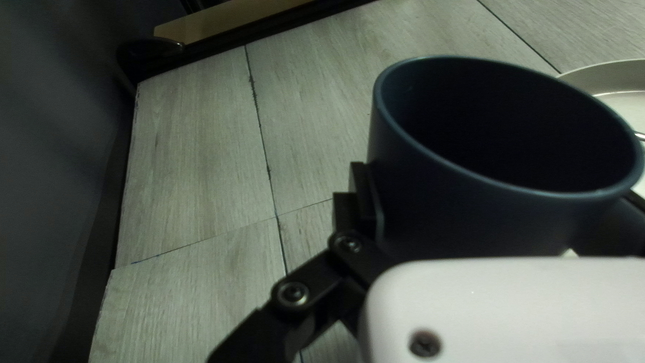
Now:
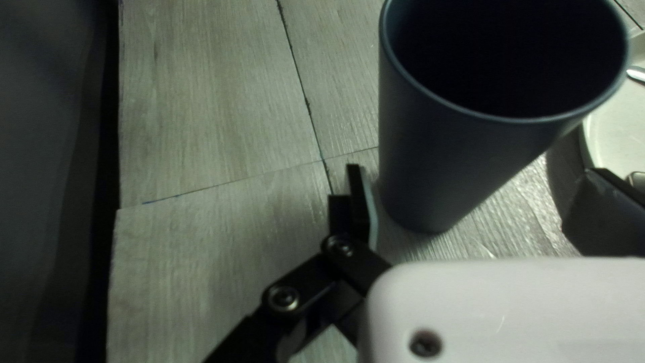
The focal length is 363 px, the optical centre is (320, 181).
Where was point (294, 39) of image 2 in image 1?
[262, 119]
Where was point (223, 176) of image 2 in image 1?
[195, 236]
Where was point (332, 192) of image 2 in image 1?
[281, 243]
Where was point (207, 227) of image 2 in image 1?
[176, 280]
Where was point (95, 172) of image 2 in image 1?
[99, 240]
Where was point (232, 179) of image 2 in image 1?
[201, 238]
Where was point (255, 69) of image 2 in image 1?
[230, 146]
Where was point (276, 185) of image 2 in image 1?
[236, 240]
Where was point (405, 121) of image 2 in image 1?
moved
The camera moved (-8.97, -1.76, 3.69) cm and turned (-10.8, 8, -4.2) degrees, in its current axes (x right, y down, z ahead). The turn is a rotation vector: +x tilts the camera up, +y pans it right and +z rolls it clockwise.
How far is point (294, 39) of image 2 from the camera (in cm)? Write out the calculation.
Same point in image 1: (262, 119)
Lens distortion: small
Without the rotation = (262, 119) rotated by (10.8, -8, 4.2) degrees = (211, 35)
Parallax in x = 211 - 294 = -83 px
Pixels from centre = 211 - 320 = -109 px
Depth = (focal length * move right - pixels from centre * move ahead) / parallax = (363 * (-8.97) - (-109) * 3.69) / (-83) = (-3256.11 - (-402.21)) / (-83) = -2853.9 / (-83) = 34.4 cm
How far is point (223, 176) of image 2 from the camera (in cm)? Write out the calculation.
Same point in image 1: (195, 236)
Lens distortion: small
Without the rotation = (195, 236) rotated by (10.8, -8, 4.2) degrees = (135, 157)
Parallax in x = 135 - 223 = -88 px
Pixels from centre = 135 - 320 = -185 px
Depth = (focal length * move right - pixels from centre * move ahead) / parallax = (363 * (-8.97) - (-185) * 3.69) / (-88) = (-3256.11 - (-682.65)) / (-88) = -2573.46 / (-88) = 29.2 cm
